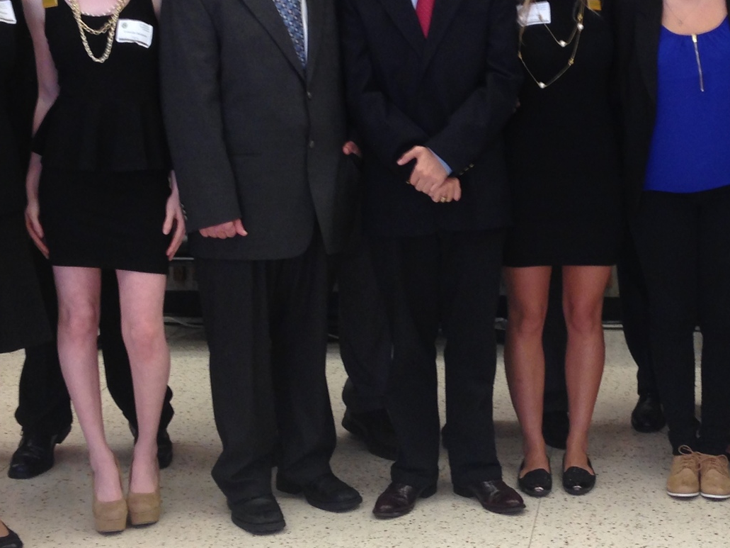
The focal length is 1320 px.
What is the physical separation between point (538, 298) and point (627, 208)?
1.13 ft

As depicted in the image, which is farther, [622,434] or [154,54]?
[622,434]

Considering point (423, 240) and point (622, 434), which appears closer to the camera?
point (423, 240)

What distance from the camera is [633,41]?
11.1 ft

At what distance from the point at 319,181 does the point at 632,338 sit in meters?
1.29

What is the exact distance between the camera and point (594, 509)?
3552mm

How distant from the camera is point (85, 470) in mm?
4053

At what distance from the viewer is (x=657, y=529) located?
3.41 metres

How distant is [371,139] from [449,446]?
0.90m

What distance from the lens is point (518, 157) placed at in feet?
11.3

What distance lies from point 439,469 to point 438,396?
68 cm

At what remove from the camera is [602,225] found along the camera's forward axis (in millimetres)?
3464

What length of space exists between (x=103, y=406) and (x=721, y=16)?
244 cm

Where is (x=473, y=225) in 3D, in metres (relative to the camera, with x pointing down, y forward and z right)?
(-0.12, 3.38, 0.28)

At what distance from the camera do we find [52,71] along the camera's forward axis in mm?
3373

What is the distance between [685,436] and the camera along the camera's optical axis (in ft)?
12.0

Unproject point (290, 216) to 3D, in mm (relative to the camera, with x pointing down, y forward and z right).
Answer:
(-146, 3351, -183)

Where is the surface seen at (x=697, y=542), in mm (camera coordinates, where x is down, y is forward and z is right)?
(668, 3315, 832)

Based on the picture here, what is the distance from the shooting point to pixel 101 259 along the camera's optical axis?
3.39 m

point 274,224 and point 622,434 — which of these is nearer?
point 274,224

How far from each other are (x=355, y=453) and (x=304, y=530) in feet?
2.02
